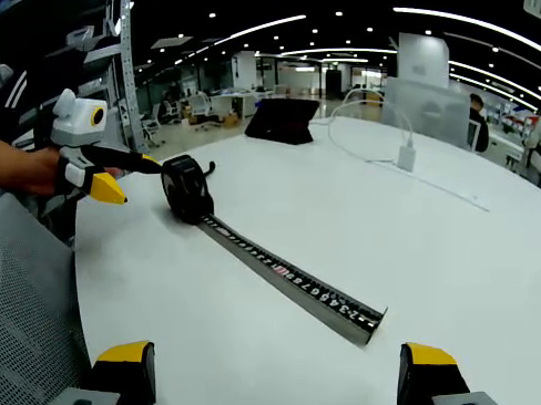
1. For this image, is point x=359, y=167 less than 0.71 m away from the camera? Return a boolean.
true
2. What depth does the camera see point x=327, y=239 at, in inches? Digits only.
10.3
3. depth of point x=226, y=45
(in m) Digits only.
5.011
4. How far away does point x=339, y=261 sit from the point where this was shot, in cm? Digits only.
22.9
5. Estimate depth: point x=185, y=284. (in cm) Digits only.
21.2
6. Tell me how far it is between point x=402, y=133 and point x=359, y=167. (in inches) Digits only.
19.6
